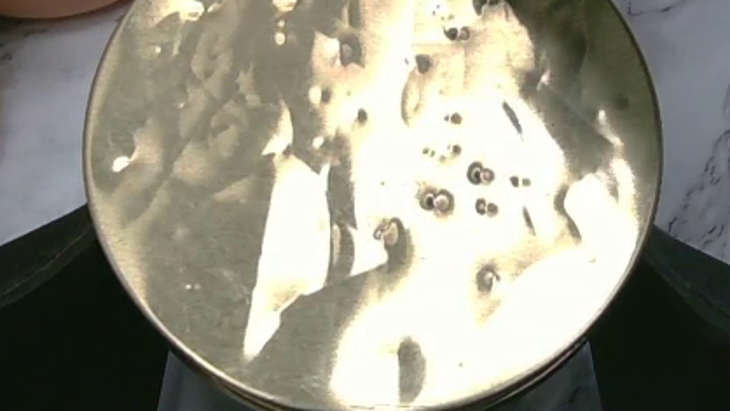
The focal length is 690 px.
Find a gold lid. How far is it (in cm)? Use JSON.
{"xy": [367, 156], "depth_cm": 9.4}
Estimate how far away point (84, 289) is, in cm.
9.2
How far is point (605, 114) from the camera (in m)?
0.100
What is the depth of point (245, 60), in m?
0.098
